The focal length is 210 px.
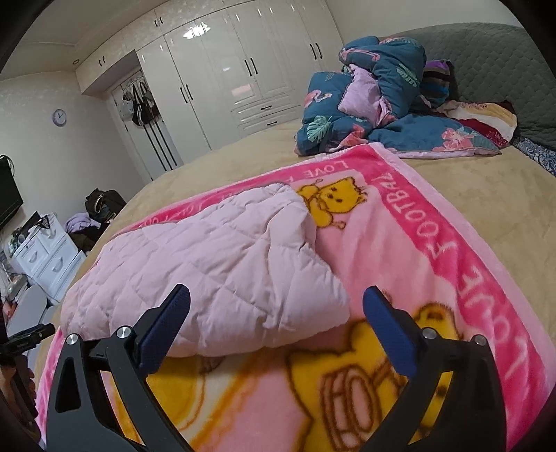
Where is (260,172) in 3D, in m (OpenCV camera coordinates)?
(-0.060, -0.200, 0.754)

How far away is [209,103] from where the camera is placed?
206.3 cm

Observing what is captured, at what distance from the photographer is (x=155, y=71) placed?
167.9 cm

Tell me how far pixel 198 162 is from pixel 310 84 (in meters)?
0.88

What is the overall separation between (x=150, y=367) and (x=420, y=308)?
10.03 inches

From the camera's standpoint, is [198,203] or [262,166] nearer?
[198,203]

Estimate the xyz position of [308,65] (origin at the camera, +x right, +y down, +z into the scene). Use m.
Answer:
(0.378, -1.908, 1.948)

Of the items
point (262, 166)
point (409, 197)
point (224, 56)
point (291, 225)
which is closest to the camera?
point (291, 225)

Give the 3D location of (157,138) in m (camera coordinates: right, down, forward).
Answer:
(-1.805, -1.353, 2.666)

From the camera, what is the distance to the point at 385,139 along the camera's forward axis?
1.861ft

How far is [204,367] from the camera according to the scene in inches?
8.83

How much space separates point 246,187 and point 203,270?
17.18 inches

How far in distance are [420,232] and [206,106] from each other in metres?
2.51

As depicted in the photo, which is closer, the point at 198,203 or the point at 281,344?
the point at 281,344

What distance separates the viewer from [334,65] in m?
1.95

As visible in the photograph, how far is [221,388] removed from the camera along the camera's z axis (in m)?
0.19

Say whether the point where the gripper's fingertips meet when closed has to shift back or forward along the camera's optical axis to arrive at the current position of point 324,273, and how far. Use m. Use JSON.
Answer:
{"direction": "forward", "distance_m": 0.069}

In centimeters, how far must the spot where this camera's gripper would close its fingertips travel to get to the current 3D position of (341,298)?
8.8

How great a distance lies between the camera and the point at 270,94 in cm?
211.4

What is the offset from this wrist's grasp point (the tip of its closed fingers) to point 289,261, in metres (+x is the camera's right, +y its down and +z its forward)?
(0.012, -0.003, 0.080)

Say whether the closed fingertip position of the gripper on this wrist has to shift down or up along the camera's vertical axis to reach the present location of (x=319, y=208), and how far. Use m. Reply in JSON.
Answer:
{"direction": "up", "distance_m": 0.077}

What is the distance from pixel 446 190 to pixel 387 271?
278 mm

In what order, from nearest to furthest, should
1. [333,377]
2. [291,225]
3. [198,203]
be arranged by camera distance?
1. [333,377]
2. [291,225]
3. [198,203]

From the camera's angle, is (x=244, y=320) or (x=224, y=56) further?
(x=224, y=56)

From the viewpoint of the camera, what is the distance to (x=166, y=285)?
224mm

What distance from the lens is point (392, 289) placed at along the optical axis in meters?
0.23

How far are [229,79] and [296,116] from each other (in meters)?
0.92
